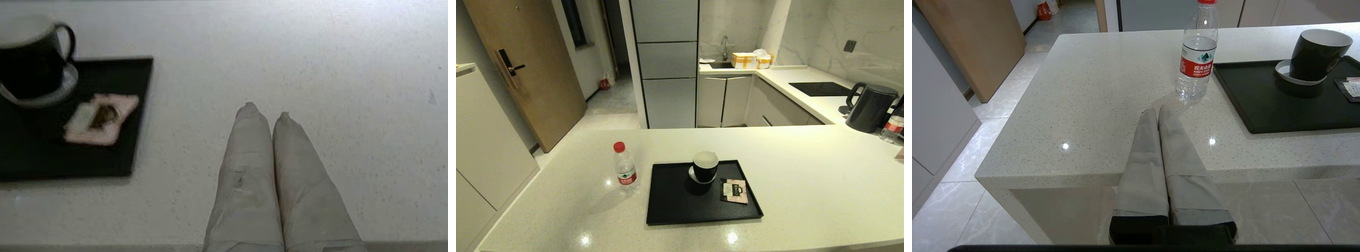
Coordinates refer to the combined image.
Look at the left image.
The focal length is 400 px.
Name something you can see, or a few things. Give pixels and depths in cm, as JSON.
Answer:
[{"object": "pink-and-black tea sachet", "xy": [101, 118], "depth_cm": 51.1}]

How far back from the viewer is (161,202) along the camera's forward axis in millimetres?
415

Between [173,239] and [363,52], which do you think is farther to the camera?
[363,52]

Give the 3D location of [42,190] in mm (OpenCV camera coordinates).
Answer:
(-195, 69, 431)

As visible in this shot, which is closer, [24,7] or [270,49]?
[270,49]

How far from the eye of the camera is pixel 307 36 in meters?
0.678

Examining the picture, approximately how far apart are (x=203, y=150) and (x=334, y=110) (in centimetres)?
18.4

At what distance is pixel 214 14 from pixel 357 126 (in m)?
0.369

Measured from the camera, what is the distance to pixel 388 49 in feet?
2.098

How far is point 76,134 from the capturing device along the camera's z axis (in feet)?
1.613

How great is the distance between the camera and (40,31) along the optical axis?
50.7 centimetres

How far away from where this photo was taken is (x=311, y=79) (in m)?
0.579

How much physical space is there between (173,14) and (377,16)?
0.374 m

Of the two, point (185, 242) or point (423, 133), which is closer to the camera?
point (185, 242)

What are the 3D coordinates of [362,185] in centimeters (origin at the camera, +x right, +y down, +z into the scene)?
(15.0, 6.4, 42.4)

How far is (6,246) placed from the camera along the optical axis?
37.9 centimetres

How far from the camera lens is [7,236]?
0.386 meters

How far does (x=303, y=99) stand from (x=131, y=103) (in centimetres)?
23.0
